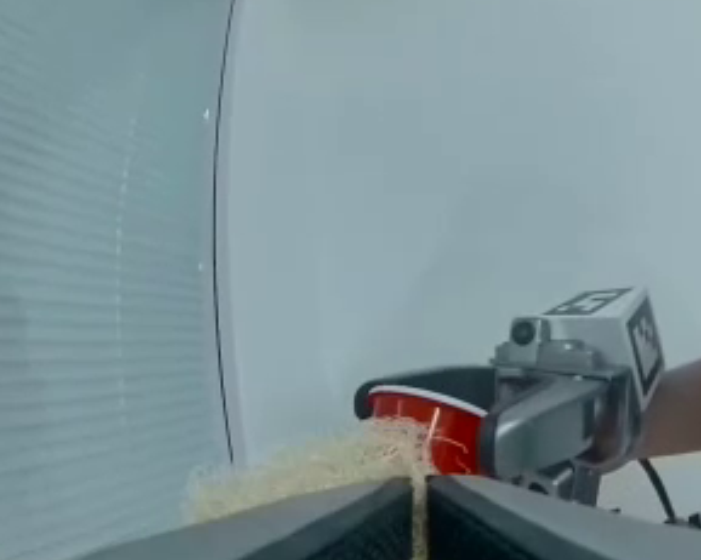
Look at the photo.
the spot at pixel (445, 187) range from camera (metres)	0.754
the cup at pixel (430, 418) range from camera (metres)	0.142
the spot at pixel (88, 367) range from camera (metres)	0.416
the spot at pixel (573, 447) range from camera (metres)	0.135
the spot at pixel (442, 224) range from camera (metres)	0.744
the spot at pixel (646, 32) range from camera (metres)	0.593
